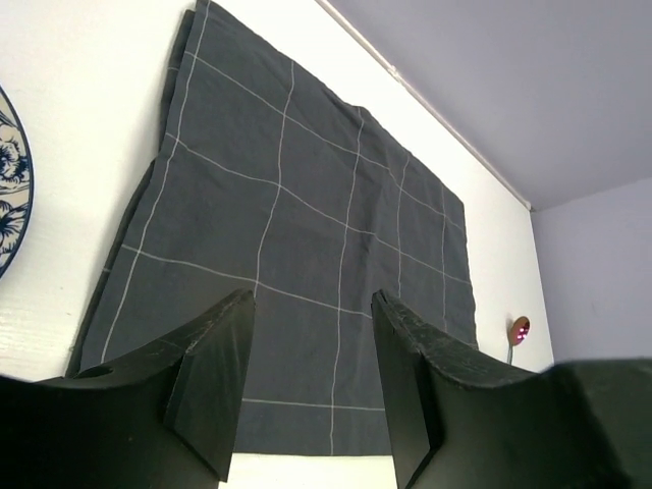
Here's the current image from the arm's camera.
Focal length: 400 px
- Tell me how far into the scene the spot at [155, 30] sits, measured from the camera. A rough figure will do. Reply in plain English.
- In this image, the depth of the spot at [155, 30] is roughly 32 centimeters.
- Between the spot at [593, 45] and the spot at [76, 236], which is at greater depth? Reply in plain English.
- Between the spot at [593, 45] and the spot at [76, 236], the one lying at greater depth is the spot at [593, 45].
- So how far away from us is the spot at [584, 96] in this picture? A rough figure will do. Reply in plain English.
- The spot at [584, 96] is at a depth of 64 centimeters.
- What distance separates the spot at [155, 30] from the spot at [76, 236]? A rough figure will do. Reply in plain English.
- Measured in 3D, the distance from the spot at [155, 30] to the spot at [76, 236] is 19 centimeters.
